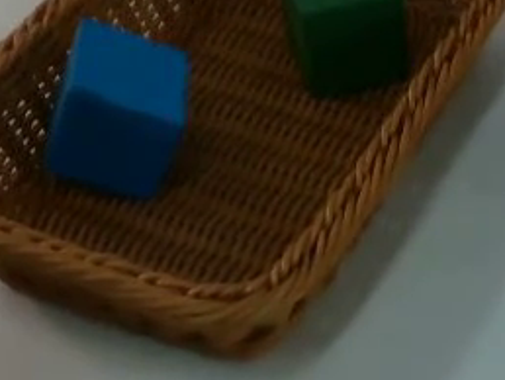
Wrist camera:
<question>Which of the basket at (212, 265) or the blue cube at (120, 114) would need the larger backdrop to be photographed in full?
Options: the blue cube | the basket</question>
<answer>the basket</answer>
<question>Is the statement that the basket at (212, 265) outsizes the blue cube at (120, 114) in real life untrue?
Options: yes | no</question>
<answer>no</answer>
